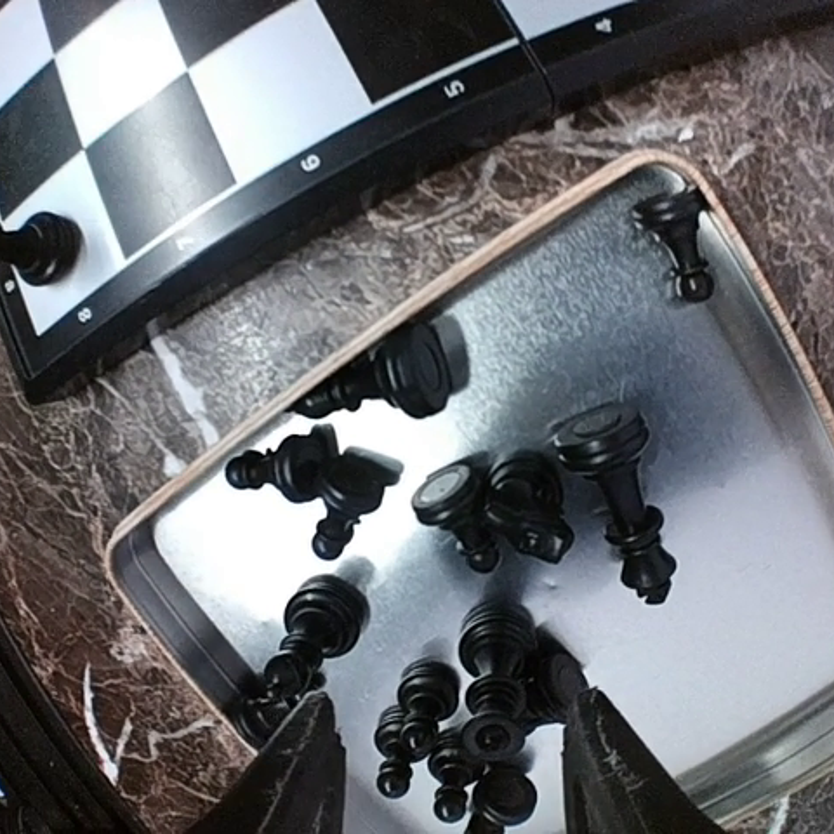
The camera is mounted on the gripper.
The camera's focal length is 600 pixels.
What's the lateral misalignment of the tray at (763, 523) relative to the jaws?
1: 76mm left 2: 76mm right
2
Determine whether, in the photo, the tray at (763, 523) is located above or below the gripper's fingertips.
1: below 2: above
2
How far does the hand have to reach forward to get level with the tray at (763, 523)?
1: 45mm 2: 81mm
1
